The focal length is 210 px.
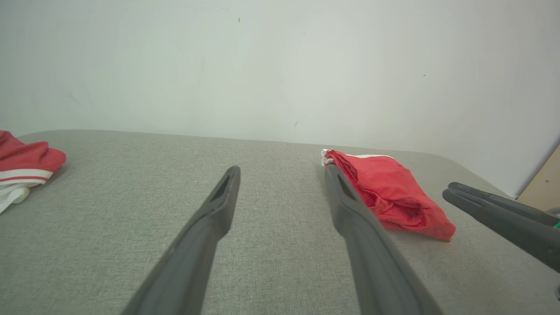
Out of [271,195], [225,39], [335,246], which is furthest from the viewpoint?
[225,39]

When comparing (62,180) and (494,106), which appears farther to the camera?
(494,106)

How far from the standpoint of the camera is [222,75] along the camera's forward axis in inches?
22.03

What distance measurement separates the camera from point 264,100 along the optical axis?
0.61 metres

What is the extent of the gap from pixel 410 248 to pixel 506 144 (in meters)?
0.98

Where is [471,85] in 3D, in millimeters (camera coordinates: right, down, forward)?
(644, -275, 699)

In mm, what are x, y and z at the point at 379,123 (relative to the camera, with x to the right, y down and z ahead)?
(324, -145, 708)

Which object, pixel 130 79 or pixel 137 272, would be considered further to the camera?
pixel 130 79

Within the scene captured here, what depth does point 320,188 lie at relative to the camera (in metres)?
0.34

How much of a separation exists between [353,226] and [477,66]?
92.1 cm

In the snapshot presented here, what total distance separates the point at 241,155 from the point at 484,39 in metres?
0.83

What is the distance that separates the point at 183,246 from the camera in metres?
0.06

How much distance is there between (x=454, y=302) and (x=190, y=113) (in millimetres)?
649

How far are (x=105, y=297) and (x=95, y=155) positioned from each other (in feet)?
0.85

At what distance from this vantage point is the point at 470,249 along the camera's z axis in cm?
28.7

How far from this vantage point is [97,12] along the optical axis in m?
0.45

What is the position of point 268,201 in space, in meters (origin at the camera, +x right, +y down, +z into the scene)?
(-0.018, 0.048, 0.295)

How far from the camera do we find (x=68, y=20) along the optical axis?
1.467 ft

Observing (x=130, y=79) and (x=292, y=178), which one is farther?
(x=130, y=79)

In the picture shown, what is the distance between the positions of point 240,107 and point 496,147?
1034mm

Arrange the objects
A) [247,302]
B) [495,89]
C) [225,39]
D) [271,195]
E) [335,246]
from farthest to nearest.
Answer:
[495,89]
[225,39]
[271,195]
[335,246]
[247,302]

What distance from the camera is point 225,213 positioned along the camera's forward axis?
0.270 ft

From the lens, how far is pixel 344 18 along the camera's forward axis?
0.55 meters
